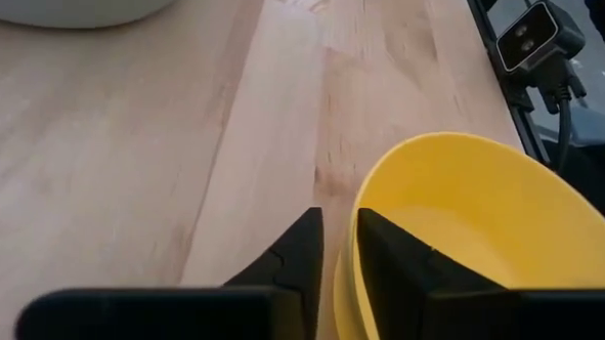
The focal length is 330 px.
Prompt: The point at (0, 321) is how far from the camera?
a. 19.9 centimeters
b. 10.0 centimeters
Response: b.

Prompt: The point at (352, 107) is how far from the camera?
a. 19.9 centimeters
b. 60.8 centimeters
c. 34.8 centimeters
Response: a.

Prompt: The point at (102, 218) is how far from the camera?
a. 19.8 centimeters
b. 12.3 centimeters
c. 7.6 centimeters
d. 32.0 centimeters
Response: b.

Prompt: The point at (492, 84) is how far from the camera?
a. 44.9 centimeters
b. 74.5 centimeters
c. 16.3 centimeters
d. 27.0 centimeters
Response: d.

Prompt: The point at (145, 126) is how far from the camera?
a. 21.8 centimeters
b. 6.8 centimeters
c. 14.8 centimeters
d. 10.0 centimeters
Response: c.

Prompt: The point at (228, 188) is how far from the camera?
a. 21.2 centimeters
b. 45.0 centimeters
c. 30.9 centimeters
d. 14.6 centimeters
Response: d.

